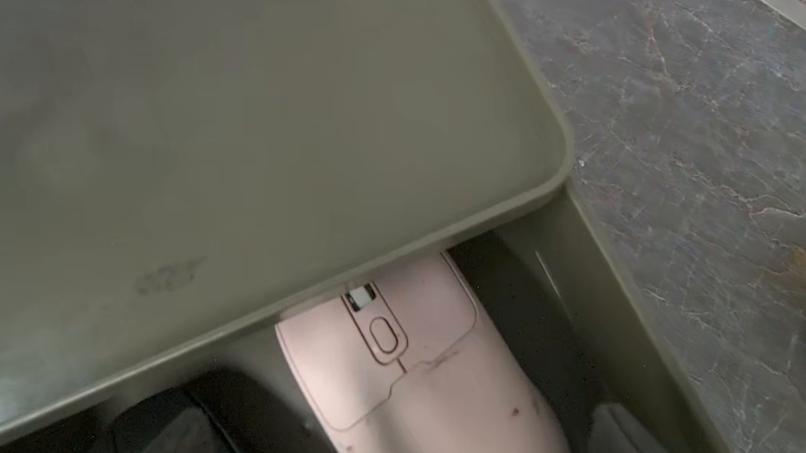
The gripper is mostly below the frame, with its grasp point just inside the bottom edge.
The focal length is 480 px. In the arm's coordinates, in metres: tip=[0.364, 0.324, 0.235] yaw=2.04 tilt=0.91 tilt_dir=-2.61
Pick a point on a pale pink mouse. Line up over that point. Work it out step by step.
Pale pink mouse: pixel (436, 420)
Going straight down, the gripper lands at: (404, 437)
Gap right in the picture ≈ 0.009 m
Gap up in the picture ≈ 0.004 m
Picture right, in the arm's axes = (cos(yaw), sin(yaw)) = (cos(2.04), sin(2.04)) = (-0.452, 0.892)
Picture up, in the arm's axes = (-sin(yaw), cos(yaw)) = (-0.892, -0.452)
Move = gap right × picture right + gap up × picture up = 0.009 × (-0.452, 0.892) + 0.004 × (-0.892, -0.452) = (-0.008, 0.006) m
Goal = tip + move = (0.364, 0.324) + (-0.008, 0.006) = (0.356, 0.330) m
Length of the move = √((-0.008)² + 0.006²) = 0.010 m
Lined up already (within 0.02 m)? 0.010 < 0.02, so yes
